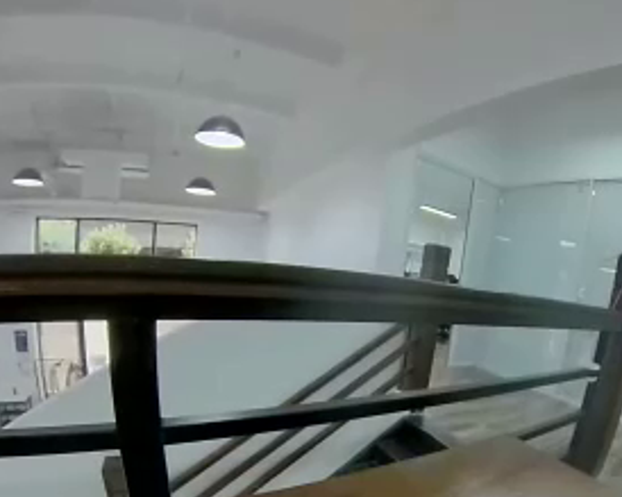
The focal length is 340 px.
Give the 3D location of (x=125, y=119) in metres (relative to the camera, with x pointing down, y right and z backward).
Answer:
(-1.982, -2.714, -5.117)

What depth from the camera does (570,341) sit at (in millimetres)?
2768

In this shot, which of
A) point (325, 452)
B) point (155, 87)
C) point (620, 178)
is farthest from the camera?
point (155, 87)

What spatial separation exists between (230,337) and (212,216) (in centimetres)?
446.0

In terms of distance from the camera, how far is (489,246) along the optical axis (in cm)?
396.6

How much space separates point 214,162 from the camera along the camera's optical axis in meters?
6.084

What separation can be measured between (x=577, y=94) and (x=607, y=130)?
181.8cm

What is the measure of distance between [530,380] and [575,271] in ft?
10.135

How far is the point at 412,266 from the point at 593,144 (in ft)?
7.773

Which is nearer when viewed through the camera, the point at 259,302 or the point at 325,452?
the point at 259,302

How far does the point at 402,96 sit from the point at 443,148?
1.082m

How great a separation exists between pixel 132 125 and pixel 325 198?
329.6cm

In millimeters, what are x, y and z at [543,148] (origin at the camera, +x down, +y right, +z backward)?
(-1305, 2544, -3477)

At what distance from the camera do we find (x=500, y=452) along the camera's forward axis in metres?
0.475

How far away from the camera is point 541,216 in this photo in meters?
3.490

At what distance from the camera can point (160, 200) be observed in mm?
5917

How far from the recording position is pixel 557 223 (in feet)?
10.788

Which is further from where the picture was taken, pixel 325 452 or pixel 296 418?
pixel 325 452

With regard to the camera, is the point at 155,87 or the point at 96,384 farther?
the point at 155,87

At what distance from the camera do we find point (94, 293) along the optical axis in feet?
1.280

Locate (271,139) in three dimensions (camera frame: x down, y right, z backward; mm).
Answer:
(-1696, -631, -5617)

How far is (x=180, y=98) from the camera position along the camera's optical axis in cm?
474.5

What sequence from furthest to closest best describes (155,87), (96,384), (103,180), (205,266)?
1. (103,180)
2. (155,87)
3. (96,384)
4. (205,266)
